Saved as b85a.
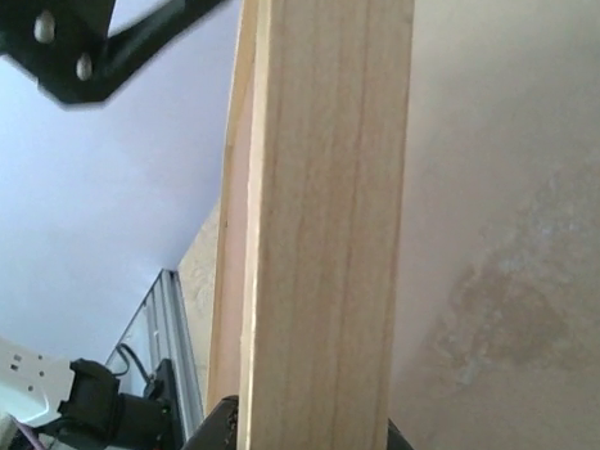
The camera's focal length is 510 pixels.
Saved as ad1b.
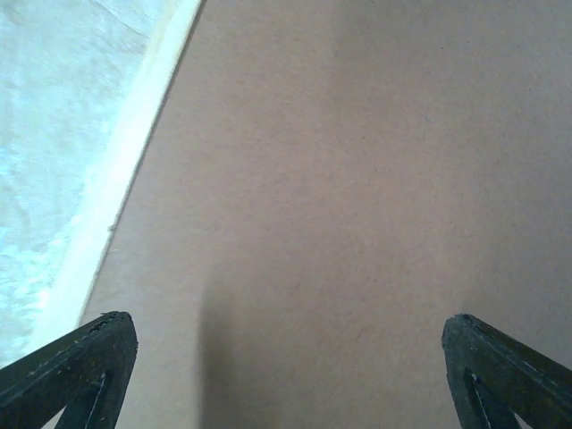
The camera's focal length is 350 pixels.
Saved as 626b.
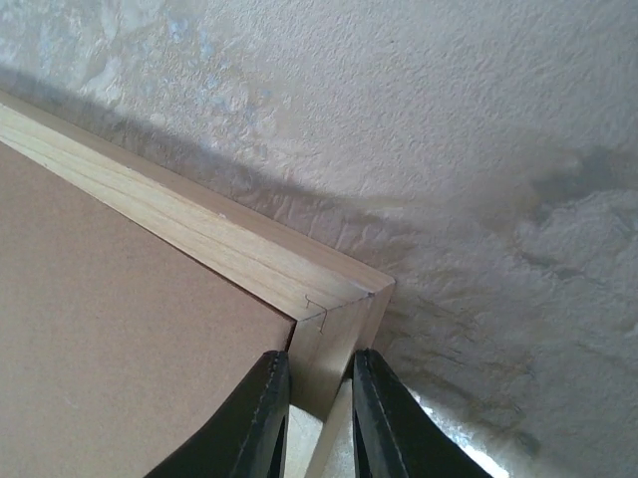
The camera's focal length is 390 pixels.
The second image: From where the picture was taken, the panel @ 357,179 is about 15 centimetres away.
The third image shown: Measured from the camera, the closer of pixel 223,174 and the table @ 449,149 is the table @ 449,149.
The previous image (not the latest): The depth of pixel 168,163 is 15 centimetres.
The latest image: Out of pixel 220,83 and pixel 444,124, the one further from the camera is pixel 220,83.
